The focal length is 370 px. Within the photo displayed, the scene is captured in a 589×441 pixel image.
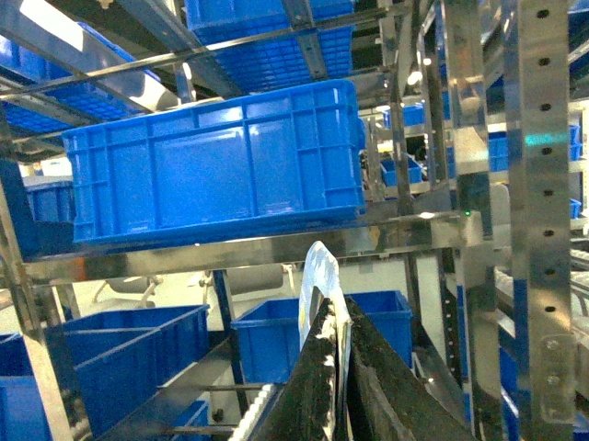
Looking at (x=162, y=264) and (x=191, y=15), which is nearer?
(x=162, y=264)

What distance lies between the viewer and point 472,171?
43.8 cm

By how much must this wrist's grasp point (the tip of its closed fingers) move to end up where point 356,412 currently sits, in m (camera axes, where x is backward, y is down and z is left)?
(0.018, 0.018, -0.003)

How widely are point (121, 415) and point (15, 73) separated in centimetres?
80.8

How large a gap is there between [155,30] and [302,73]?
38.3 centimetres

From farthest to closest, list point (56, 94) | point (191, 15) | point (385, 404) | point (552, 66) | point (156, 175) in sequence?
point (56, 94), point (191, 15), point (156, 175), point (552, 66), point (385, 404)

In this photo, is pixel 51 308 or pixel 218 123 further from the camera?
pixel 51 308

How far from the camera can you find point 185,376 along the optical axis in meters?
0.991

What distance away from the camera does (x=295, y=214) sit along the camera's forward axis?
0.465 m

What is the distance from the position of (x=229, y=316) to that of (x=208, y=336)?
0.124 metres

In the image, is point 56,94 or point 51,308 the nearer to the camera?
point 51,308

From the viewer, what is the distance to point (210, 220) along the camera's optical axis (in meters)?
0.496

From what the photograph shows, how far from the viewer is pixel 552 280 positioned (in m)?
0.467

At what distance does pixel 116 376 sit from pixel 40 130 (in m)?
0.782

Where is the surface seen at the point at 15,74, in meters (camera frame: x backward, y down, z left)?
(-0.815, -0.342, 0.642)

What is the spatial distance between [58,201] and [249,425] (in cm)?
67.6

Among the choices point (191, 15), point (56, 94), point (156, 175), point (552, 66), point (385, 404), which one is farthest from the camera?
point (56, 94)

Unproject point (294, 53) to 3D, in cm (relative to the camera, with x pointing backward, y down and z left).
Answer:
(-84.0, -39.9, 2.3)

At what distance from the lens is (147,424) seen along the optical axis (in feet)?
2.659

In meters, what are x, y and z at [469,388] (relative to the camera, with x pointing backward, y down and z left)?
(-0.492, 0.213, -0.219)

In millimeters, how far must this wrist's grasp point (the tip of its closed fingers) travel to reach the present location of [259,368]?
976

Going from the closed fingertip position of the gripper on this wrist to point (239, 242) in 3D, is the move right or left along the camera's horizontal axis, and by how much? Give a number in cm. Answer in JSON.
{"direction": "left", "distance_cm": 9.3}

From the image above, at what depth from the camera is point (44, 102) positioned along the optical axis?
2.949 feet

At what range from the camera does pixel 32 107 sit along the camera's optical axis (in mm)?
901

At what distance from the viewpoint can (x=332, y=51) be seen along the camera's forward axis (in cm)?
85.9

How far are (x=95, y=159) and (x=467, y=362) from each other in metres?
0.589

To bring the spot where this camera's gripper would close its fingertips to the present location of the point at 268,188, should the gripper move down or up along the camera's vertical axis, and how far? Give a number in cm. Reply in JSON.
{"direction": "up", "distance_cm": 7.5}
